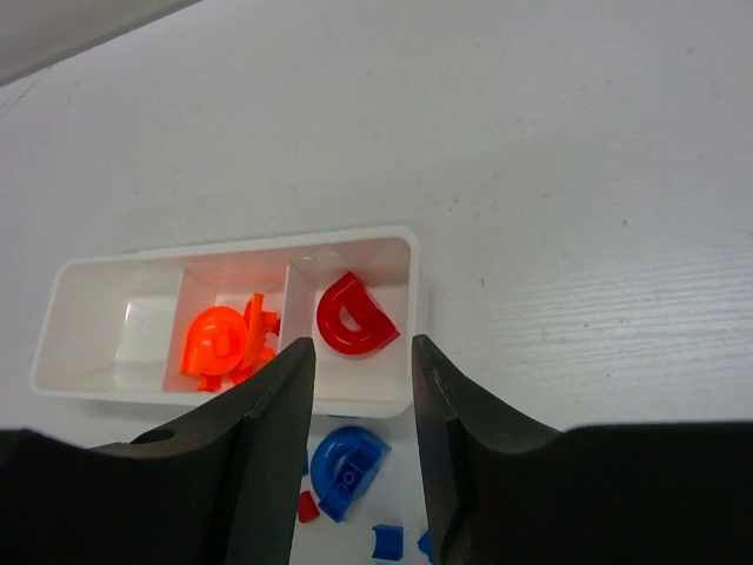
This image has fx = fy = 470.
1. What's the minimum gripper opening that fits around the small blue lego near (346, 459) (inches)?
I'd say 1.9 in.
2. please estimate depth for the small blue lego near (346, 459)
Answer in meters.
0.265 m from the camera.
